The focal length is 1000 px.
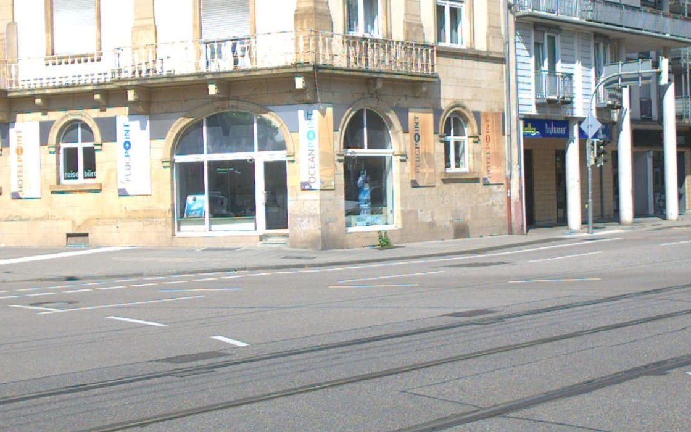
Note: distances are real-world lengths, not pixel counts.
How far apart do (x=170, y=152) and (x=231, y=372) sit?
2062 cm

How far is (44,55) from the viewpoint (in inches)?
1181

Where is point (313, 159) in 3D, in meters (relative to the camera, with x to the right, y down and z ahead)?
(-0.86, -1.46, 26.91)

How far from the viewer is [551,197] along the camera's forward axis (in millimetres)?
42039

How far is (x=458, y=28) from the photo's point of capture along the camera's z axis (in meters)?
32.0

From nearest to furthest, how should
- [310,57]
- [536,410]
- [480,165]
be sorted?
1. [536,410]
2. [310,57]
3. [480,165]

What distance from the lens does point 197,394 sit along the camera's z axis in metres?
7.61

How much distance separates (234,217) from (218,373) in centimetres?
2231

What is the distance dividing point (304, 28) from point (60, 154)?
28.7 ft

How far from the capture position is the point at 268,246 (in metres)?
27.4

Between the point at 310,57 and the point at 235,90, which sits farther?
the point at 235,90

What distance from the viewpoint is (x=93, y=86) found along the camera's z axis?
2874 centimetres

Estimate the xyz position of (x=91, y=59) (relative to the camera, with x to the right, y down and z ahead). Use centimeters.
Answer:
(-745, -436, 2896)

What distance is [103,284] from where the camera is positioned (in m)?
19.7

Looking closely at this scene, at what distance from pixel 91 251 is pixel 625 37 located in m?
22.5

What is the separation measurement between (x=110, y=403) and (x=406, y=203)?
22.2 m

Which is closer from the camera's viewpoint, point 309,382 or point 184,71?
point 309,382

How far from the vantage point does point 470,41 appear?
31579 millimetres

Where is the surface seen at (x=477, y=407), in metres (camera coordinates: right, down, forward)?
(0.90, 1.25, 6.91)

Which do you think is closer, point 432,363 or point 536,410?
point 536,410

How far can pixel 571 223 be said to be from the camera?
3661 centimetres

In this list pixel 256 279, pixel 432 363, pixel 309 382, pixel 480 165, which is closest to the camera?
pixel 309 382

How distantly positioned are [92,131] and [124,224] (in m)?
2.83
